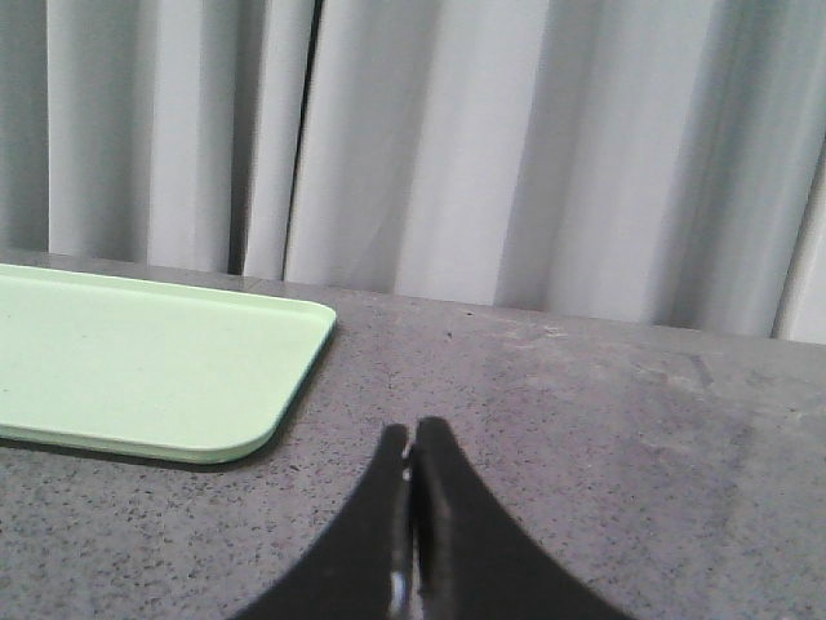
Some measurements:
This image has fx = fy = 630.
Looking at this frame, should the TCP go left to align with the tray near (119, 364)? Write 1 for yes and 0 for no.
1

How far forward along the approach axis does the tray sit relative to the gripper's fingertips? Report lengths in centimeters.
about 28.9 cm

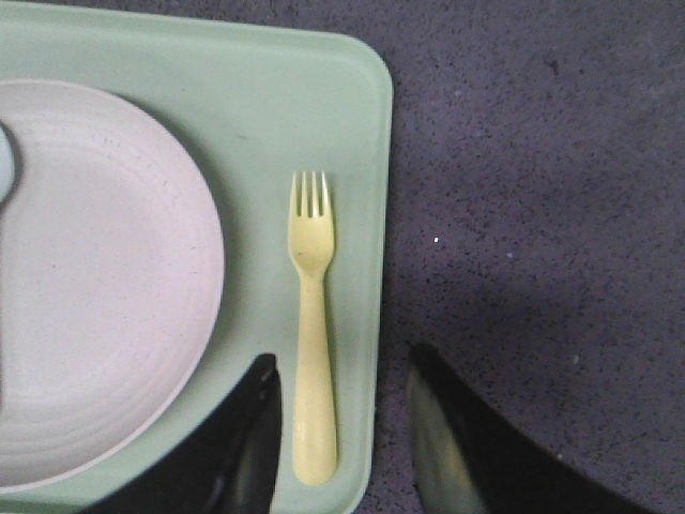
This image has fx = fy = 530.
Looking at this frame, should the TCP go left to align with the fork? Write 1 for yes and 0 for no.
1

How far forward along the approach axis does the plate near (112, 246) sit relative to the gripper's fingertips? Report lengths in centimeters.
about 16.5 cm

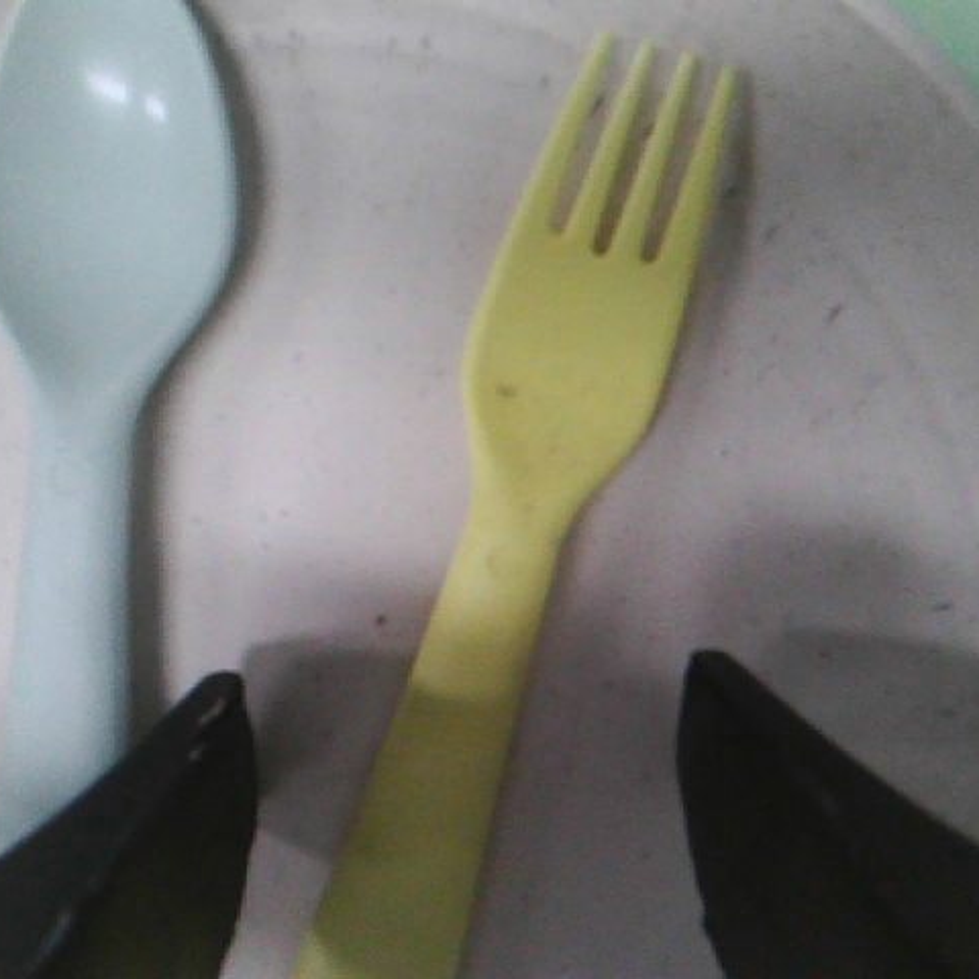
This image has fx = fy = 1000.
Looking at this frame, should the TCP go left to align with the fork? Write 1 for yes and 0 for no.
0

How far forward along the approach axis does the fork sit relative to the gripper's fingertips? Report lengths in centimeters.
about 2.5 cm

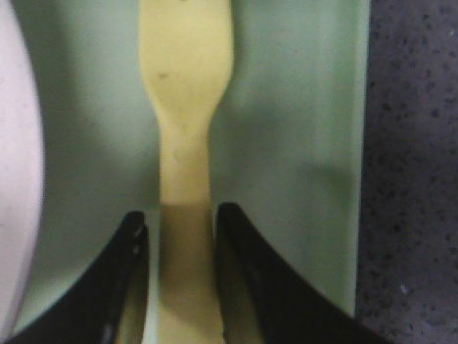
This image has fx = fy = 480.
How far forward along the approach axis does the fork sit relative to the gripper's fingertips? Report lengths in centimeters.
about 2.4 cm

